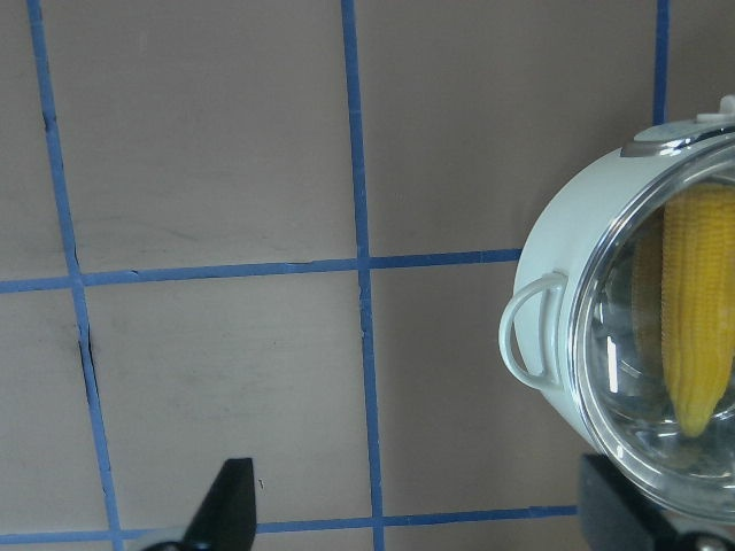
[request] Report the depth value at the spot at pixel [215, 185].
[reply] 43 centimeters.
[request] Please tell me the depth of the spot at pixel [334, 486] as seen from the camera.
[reply] 47 centimeters.
[request] Answer this for the image: the spot at pixel [626, 22] closer to the camera than the spot at pixel [603, 416]? Return a boolean.
[reply] False
